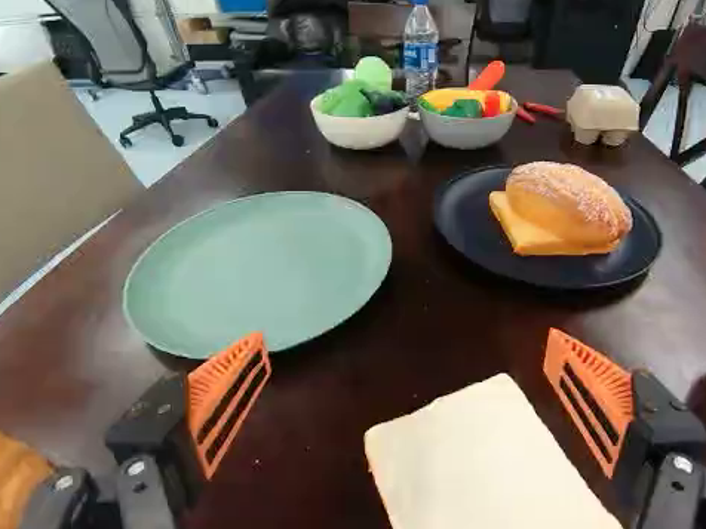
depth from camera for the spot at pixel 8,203 60.6 centimetres
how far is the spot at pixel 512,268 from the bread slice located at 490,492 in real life 21.7 centimetres
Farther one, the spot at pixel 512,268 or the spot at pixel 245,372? the spot at pixel 512,268
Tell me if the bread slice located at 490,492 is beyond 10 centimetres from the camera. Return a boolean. true
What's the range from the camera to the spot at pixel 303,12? 251.2 centimetres
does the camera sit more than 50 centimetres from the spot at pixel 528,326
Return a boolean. false
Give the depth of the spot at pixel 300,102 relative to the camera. 83.0 centimetres
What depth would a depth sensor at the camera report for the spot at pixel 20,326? 36.7 centimetres
